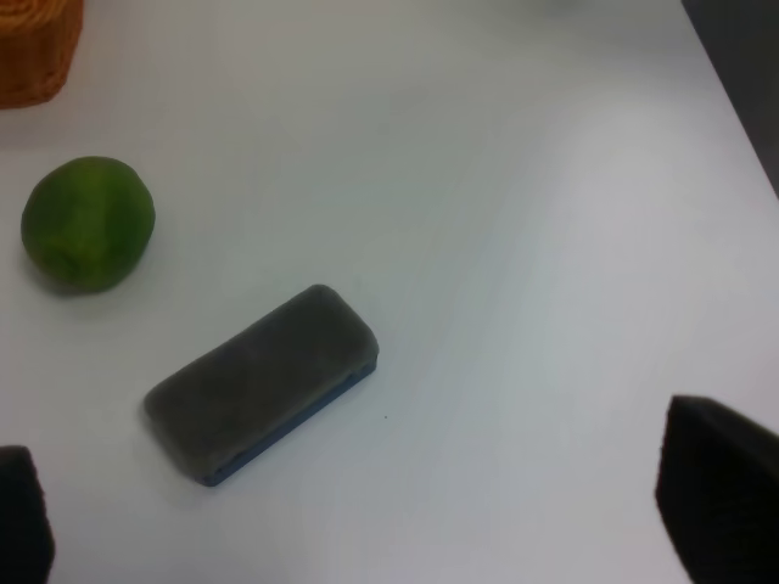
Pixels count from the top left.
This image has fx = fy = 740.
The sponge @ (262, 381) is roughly 4.8cm across.
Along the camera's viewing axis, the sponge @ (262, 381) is 31.2cm out.
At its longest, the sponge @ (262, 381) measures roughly 10.0cm.
